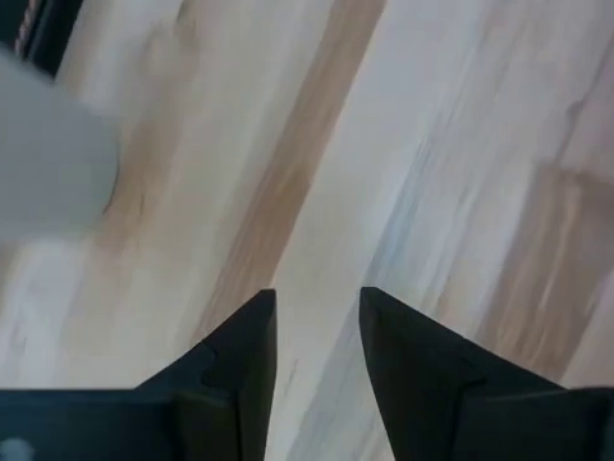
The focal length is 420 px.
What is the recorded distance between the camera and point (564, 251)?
0.17 meters

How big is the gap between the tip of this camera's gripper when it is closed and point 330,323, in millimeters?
98

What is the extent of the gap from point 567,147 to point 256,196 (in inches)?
5.68

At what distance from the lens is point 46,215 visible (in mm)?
231

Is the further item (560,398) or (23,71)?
(23,71)

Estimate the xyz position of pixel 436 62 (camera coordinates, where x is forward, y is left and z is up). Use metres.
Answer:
(0.200, -0.061, 0.079)

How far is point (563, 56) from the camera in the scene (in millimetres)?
182

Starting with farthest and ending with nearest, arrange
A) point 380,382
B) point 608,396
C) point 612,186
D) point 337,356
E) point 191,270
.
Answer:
point 191,270 → point 337,356 → point 612,186 → point 380,382 → point 608,396

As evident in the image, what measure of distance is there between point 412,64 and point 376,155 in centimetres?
4.6

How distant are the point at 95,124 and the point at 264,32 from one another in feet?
0.39

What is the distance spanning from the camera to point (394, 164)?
202 millimetres

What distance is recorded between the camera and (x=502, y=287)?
180mm

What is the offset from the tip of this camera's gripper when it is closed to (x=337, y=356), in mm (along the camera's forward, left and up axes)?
(91, -12, -41)

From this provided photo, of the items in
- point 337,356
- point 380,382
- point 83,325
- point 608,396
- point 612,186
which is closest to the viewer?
point 608,396

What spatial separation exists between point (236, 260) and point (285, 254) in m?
0.03

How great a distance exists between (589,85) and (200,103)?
7.62 inches

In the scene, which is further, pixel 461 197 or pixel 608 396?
pixel 461 197

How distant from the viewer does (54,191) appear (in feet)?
0.74

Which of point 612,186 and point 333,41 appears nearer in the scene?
point 612,186

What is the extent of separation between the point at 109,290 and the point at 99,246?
0.100 feet

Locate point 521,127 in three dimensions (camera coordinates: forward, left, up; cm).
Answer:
(18.4, -9.1, 4.4)

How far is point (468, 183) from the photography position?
0.19 m

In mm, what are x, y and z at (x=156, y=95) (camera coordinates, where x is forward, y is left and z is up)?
(260, 97, 87)

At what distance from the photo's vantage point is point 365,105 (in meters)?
0.21

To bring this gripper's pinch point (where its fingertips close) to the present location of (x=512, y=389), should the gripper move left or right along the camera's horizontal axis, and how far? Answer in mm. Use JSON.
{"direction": "right", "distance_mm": 26}

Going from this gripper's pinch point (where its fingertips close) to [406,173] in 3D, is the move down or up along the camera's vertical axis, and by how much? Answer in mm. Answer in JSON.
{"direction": "up", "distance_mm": 47}

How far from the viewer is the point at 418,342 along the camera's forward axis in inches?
2.93
